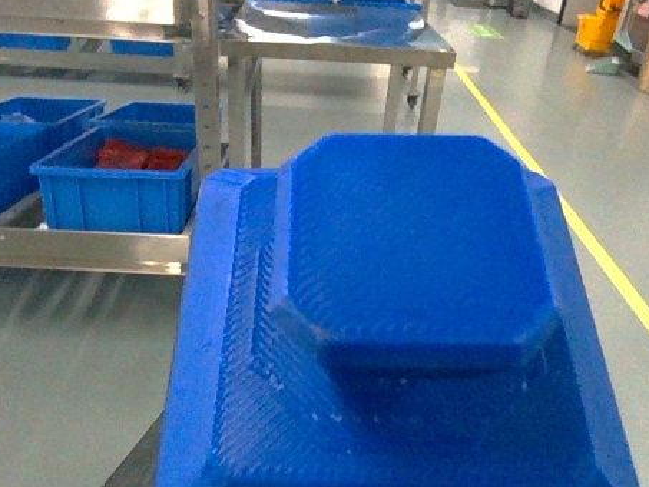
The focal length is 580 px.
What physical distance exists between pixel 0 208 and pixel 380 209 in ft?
5.34

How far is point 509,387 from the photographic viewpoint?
0.208ft

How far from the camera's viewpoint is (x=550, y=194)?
78mm

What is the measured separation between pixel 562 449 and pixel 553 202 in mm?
33

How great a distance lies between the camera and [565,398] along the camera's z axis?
63mm

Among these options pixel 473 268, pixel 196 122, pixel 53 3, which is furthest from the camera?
pixel 196 122

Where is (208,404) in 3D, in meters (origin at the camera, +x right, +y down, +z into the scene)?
(-0.012, 0.017, 0.062)

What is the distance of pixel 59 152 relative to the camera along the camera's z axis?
56.49 inches

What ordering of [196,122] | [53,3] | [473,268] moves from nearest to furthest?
1. [473,268]
2. [53,3]
3. [196,122]

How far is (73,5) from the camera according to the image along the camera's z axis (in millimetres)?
1087

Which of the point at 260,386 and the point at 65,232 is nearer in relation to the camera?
the point at 260,386

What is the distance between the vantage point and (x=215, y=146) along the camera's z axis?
54.48 inches

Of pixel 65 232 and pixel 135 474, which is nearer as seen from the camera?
pixel 135 474

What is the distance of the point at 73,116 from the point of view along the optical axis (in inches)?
72.86

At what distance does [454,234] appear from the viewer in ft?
0.20

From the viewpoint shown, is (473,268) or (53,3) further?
(53,3)

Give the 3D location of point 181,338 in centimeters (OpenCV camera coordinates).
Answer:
(-1.6, 1.1, 6.4)

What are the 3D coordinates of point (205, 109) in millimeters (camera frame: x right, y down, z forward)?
(-275, -310, 1335)

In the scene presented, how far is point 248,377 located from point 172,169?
1637 millimetres

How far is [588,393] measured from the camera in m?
0.06

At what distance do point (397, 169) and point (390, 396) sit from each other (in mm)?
25
